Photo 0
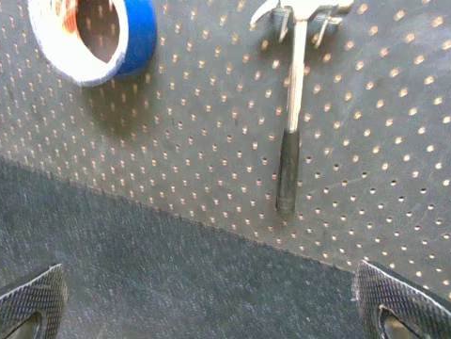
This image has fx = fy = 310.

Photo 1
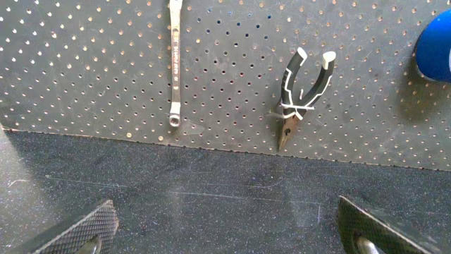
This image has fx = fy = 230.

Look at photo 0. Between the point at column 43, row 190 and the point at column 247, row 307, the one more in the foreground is the point at column 247, row 307.
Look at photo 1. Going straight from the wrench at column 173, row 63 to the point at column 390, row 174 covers 38.3 centimeters.
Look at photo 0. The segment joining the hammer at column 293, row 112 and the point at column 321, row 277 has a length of 17.7 centimeters.
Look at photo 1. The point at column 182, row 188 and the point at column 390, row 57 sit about 33.4 centimeters from each other.
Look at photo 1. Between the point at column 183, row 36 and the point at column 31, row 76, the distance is 23.1 centimeters.
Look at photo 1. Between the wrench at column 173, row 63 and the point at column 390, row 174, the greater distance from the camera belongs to the point at column 390, row 174.
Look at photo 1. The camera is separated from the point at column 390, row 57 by 31.0 centimeters.
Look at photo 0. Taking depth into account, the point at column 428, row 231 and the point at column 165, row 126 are 27.0 centimeters apart.
